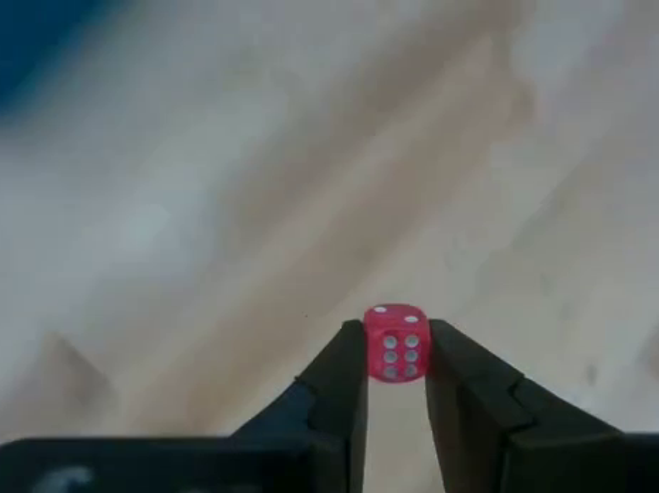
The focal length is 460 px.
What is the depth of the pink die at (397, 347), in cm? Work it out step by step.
True size ≈ 1.6 cm
Edge pixels: (397, 305), (397, 381)
Size in the image = 381 − 305 = 76 px
Depth = focal length × true size ÷ size in the image = 460 × 1.6 ÷ 76 = 9.7 cm
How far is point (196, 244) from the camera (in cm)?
20.9
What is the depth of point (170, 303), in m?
0.204
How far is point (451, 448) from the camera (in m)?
0.082
